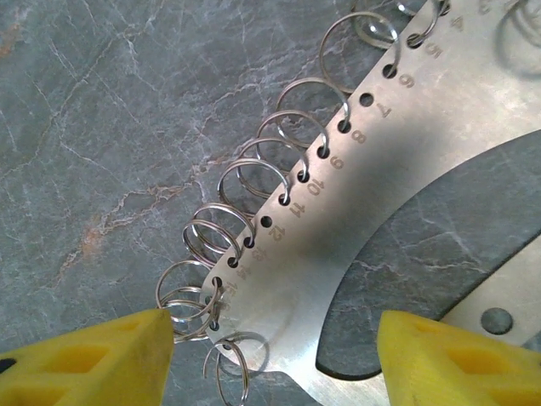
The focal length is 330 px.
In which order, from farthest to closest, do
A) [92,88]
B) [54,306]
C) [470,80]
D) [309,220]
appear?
1. [54,306]
2. [92,88]
3. [309,220]
4. [470,80]

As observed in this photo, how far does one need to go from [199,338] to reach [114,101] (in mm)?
101

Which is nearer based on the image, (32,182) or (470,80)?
(470,80)

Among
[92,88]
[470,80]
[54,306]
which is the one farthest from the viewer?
[54,306]

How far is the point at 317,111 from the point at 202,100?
0.043m

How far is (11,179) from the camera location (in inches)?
6.33

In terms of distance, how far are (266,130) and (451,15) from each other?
0.207ft

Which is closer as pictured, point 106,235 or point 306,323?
point 306,323

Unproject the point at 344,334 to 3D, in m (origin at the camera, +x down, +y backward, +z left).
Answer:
(0.044, -0.111, -0.025)

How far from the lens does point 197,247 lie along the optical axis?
0.128 meters

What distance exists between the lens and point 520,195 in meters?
0.090

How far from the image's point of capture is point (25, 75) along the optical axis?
151 mm

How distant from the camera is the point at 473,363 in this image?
7.1 cm

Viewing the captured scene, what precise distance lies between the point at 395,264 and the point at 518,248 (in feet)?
0.109

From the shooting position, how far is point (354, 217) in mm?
106

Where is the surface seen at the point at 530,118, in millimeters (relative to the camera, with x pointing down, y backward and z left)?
(-23, -87, -70)

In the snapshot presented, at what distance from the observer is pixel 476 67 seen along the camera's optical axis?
90mm

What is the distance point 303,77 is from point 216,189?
0.162 feet

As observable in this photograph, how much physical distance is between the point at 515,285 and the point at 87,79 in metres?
0.171

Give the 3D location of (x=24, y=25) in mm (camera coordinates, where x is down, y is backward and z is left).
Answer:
(-79, -148, 110)

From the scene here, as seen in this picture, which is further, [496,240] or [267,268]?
[267,268]

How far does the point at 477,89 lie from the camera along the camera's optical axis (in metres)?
0.091

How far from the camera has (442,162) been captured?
0.096 meters
